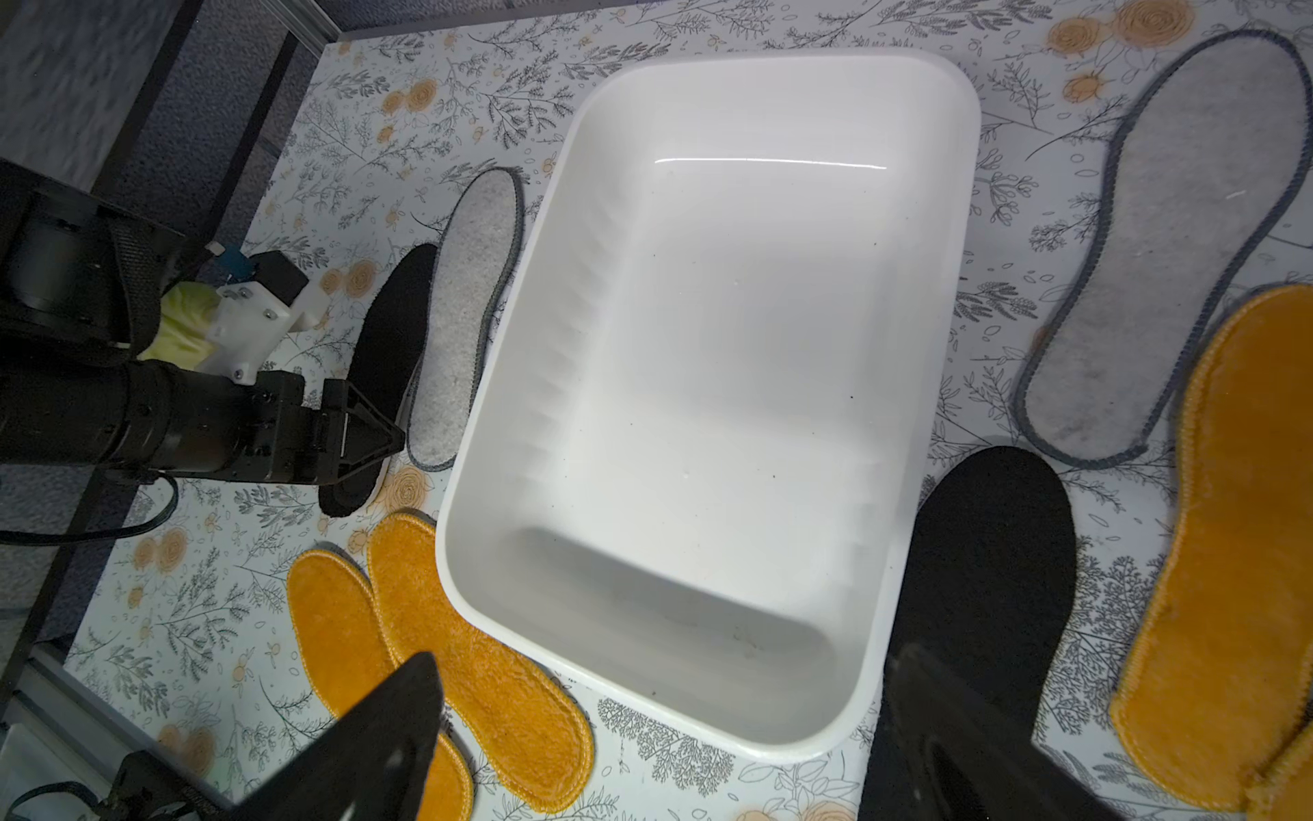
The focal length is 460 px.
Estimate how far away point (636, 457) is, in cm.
31.8
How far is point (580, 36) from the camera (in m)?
0.442
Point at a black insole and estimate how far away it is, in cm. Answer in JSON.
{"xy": [987, 596], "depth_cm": 24.2}
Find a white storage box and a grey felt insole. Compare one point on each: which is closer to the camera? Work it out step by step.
White storage box: pixel (681, 503), depth ≈ 30.3 cm
Grey felt insole: pixel (485, 226), depth ≈ 42.1 cm
Compare the depths: 30.3 < 42.1
Closer to the camera: white storage box
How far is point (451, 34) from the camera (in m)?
0.506
